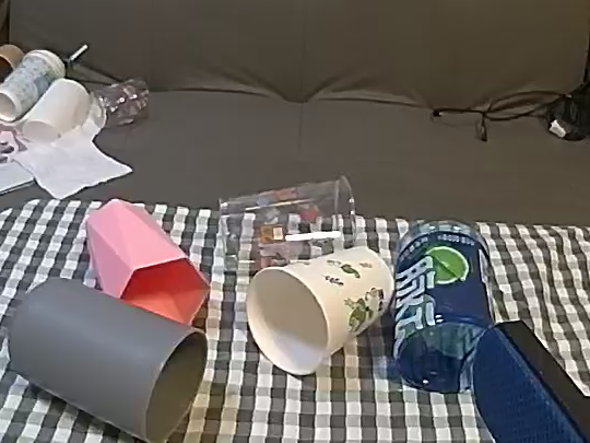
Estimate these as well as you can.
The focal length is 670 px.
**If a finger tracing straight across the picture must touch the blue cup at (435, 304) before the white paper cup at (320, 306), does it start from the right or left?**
Right

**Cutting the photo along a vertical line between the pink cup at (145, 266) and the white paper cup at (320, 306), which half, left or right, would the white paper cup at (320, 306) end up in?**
Right

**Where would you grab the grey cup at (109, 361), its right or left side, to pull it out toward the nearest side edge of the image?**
Left

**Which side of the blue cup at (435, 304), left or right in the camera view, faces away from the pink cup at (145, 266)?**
Right

